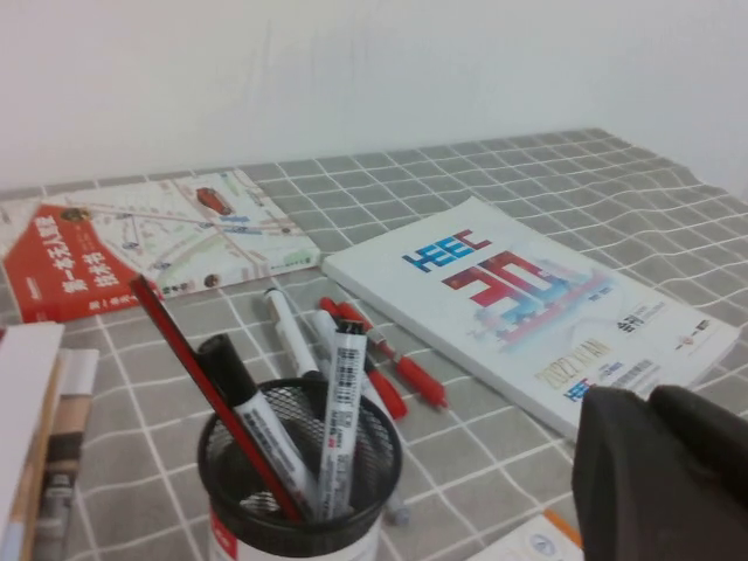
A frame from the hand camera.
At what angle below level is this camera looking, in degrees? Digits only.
32
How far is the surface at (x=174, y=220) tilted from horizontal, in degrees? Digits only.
1
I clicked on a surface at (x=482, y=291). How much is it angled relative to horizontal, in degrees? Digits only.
0
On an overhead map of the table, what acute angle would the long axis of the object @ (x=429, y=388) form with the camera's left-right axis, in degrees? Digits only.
54
